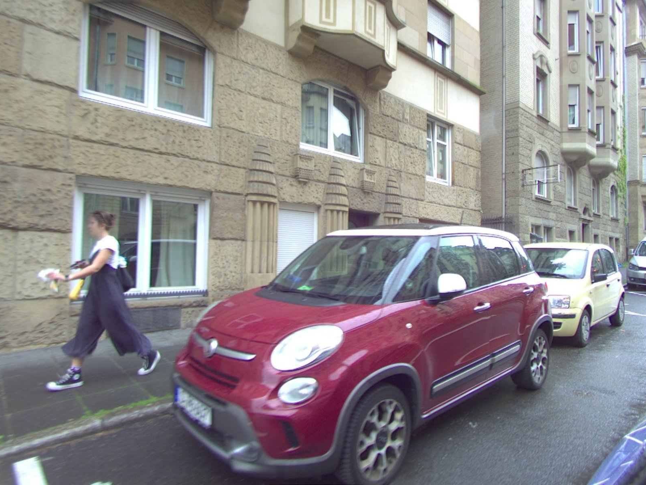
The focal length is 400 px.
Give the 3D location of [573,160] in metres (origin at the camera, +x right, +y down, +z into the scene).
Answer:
(11.55, -3.64, 18.63)

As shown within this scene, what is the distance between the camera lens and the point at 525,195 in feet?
49.4

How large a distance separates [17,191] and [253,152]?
3540 millimetres

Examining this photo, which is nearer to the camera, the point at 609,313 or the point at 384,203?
the point at 609,313

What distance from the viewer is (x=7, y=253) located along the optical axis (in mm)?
4884

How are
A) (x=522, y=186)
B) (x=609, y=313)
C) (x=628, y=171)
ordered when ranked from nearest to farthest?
(x=609, y=313)
(x=522, y=186)
(x=628, y=171)

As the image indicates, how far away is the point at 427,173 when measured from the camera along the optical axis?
1185cm

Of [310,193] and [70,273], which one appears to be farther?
[310,193]

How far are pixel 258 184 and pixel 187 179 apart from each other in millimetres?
1239

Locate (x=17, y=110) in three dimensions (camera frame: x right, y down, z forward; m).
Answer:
(-3.83, -1.59, 4.93)

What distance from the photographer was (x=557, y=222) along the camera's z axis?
17135 mm

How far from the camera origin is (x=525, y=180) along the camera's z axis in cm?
1504

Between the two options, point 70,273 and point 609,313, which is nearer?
point 70,273

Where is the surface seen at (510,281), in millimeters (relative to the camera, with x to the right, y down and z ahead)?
(1772, 357, 3832)

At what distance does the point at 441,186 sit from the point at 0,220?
978 cm

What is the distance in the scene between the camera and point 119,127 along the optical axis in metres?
5.72

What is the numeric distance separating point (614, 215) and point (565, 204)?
7.50 m

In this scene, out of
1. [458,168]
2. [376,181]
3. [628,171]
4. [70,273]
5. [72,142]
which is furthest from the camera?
[628,171]

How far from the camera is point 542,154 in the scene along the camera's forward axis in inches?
657

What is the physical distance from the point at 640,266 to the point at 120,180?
1505 cm

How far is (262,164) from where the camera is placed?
23.6 feet

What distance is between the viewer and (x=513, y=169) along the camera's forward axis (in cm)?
1508

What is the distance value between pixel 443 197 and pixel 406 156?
186 cm
